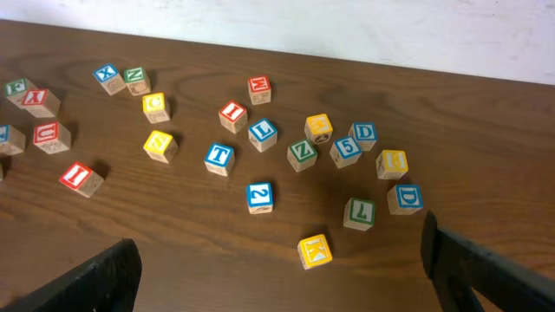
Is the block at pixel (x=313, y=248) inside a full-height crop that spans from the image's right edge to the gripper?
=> Yes
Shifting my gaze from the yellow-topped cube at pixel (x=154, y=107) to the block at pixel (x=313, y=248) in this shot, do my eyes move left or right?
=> Right
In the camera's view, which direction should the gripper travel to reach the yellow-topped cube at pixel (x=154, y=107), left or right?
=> Left
